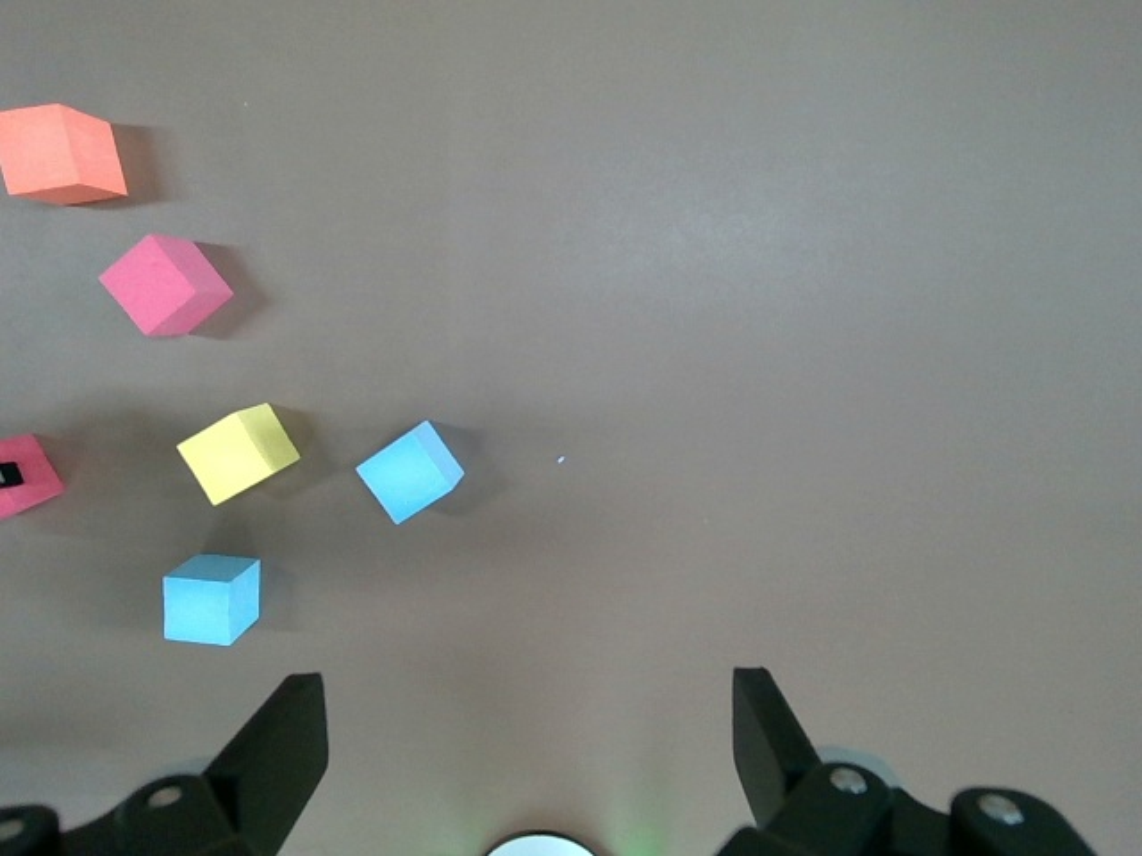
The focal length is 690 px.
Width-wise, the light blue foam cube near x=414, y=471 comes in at 0.073 metres.
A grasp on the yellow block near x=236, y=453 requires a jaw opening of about 0.080 metres.
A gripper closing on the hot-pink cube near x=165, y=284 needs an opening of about 0.079 metres.
